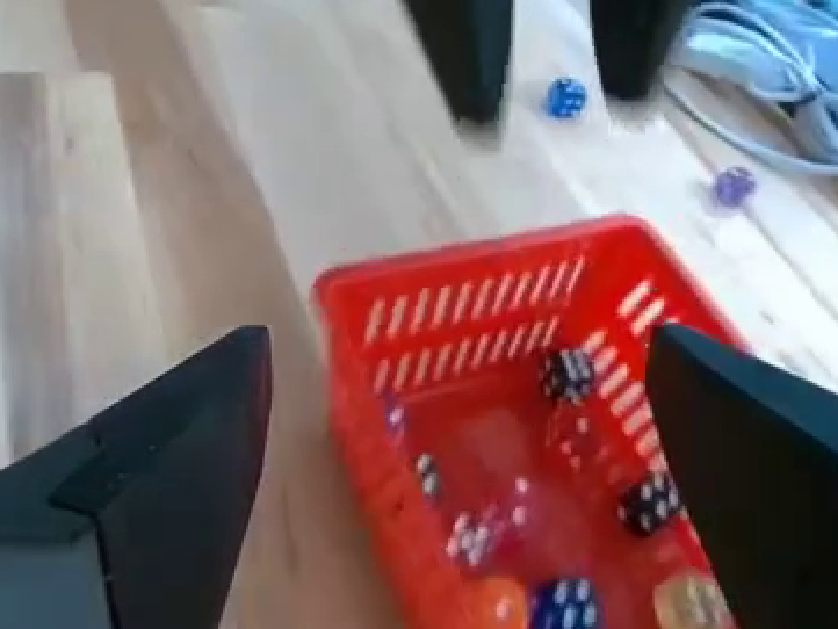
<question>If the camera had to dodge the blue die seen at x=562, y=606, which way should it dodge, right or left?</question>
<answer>left</answer>
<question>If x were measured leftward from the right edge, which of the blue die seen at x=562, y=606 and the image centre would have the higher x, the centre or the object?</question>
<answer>the centre</answer>
